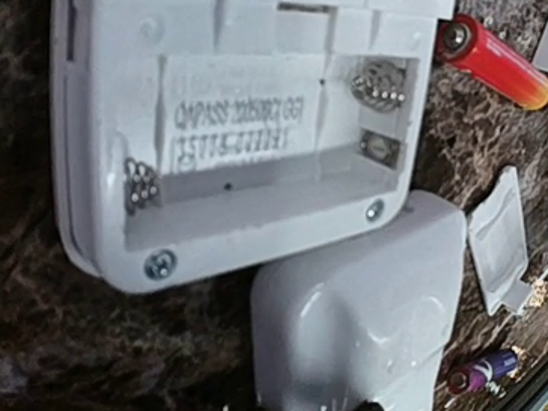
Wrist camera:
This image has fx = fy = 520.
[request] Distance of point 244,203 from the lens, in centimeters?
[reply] approximately 6.9 cm
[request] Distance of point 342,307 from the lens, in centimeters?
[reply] approximately 8.1 cm
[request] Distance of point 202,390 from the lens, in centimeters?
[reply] approximately 9.4 cm
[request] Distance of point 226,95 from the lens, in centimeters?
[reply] approximately 6.6 cm
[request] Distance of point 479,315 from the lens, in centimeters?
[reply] approximately 16.2 cm
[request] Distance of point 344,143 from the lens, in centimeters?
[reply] approximately 8.1 cm
